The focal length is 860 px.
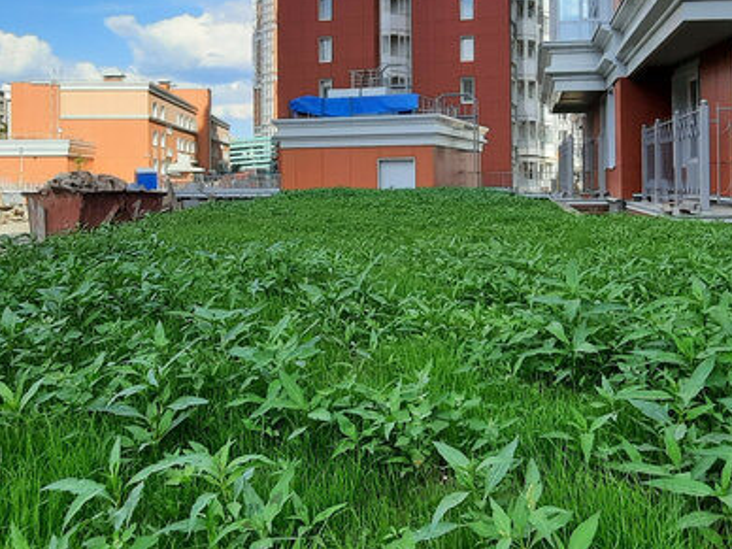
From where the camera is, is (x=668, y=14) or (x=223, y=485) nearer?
(x=223, y=485)

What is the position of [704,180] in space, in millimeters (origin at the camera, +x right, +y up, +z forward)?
(6418, 1798, 16092)

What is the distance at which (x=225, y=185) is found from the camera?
1928 inches

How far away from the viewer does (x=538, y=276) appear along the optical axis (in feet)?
20.6

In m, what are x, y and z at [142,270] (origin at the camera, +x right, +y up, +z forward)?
(-1.76, 0.04, 6.89)

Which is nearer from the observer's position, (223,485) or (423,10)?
(223,485)

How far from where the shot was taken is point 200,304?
5373 millimetres

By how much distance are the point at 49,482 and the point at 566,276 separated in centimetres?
363

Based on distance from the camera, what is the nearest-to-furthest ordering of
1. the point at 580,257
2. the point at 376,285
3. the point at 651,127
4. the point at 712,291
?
the point at 712,291
the point at 376,285
the point at 580,257
the point at 651,127

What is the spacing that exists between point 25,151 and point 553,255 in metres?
64.0

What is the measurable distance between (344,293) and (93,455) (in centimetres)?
303

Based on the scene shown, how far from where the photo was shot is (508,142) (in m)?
54.7

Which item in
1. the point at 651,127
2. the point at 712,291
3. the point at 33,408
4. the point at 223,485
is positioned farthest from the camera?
the point at 651,127

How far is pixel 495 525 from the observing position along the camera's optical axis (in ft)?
6.74

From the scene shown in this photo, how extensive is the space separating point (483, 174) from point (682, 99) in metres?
30.1

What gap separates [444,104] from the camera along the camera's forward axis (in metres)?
53.9

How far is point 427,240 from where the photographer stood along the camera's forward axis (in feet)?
34.4

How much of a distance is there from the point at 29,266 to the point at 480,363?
16.2ft

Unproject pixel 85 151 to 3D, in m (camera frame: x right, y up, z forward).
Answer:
(-22.03, 9.79, 68.78)

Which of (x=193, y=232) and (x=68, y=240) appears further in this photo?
(x=193, y=232)

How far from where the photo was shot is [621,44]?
2291 cm

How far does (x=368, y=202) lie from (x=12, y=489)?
66.2 ft

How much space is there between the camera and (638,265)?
658 centimetres
